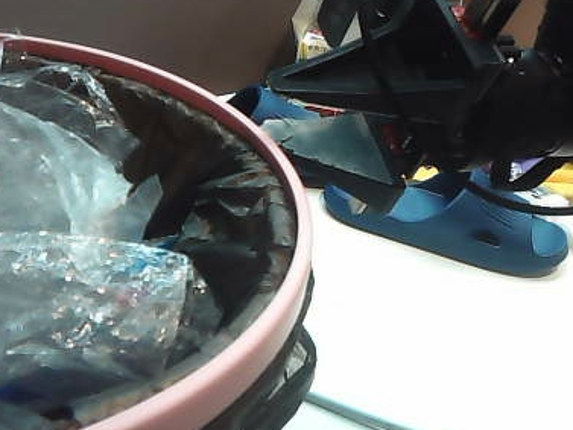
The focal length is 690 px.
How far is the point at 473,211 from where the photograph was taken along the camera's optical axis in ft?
2.45

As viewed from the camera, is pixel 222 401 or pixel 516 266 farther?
pixel 516 266

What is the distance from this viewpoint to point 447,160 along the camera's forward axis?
1.103 feet

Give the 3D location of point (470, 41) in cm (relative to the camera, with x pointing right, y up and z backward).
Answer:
(7.8, 7.3, -29.0)

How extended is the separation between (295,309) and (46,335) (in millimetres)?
72

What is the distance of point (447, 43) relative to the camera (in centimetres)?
29.9

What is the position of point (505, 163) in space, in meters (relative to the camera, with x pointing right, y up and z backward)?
(0.110, 0.026, -0.344)

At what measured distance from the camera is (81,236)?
8.40 inches

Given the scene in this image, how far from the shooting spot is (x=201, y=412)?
6.59 inches

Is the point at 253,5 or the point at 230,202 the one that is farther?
the point at 253,5

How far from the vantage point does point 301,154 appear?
319 millimetres

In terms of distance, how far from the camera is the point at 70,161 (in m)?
0.24

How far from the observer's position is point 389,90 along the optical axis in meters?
0.29

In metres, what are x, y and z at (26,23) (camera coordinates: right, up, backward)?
(-0.253, 0.187, -0.687)

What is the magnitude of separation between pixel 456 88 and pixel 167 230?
0.13m

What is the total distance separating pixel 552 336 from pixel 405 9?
1.527ft

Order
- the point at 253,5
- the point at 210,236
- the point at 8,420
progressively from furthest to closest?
the point at 253,5 → the point at 210,236 → the point at 8,420

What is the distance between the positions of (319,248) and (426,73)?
0.43 meters

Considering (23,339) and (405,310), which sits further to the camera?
(405,310)

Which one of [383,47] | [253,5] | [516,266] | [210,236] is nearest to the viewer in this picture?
[210,236]

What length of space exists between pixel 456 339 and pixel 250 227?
438 mm

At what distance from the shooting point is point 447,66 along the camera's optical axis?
11.86 inches

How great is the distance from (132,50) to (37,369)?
0.67 m
